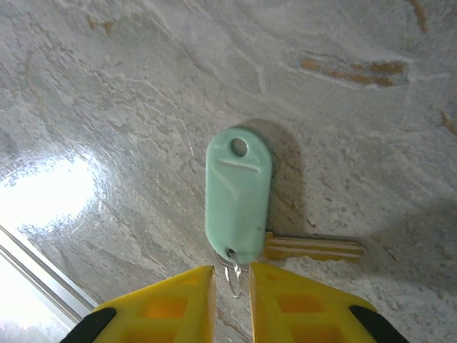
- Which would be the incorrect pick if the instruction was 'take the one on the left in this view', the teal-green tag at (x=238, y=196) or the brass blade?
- the brass blade
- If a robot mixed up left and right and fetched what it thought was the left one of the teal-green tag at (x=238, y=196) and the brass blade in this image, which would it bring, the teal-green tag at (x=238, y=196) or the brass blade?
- the brass blade
